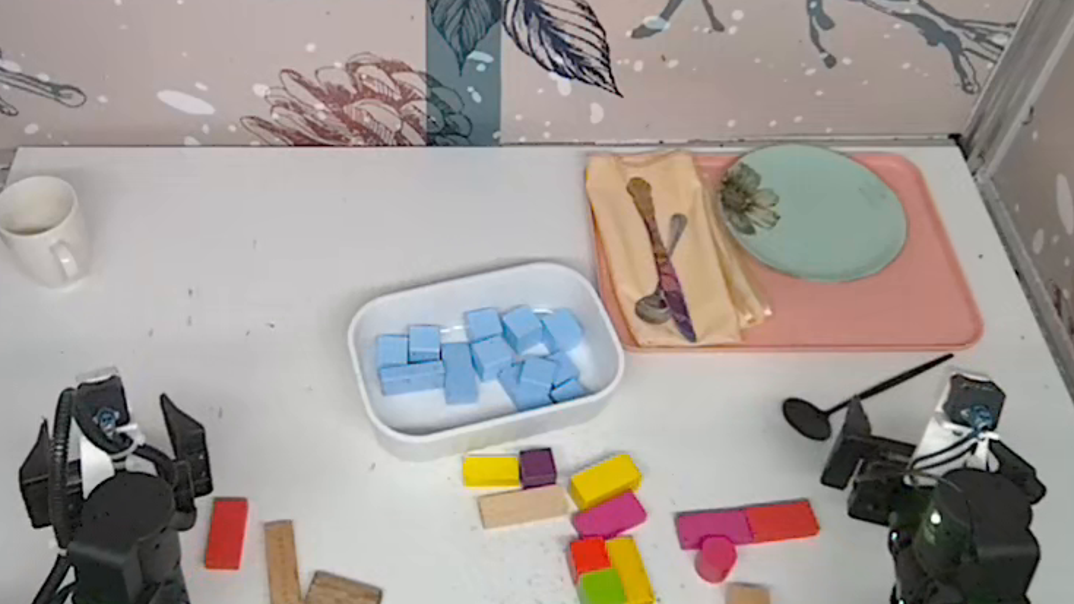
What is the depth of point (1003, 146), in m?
1.229
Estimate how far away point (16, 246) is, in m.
1.050
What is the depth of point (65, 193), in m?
1.061
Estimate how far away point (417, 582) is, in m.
0.898
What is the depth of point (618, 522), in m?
0.932
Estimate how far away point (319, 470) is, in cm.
97.1
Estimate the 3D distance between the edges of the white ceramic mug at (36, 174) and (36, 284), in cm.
11.0
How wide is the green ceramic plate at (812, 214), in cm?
20.2
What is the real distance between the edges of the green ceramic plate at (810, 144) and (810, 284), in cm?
18.4
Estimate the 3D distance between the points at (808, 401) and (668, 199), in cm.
27.0
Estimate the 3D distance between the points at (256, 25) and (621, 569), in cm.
66.8
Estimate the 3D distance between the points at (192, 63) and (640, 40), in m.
0.496
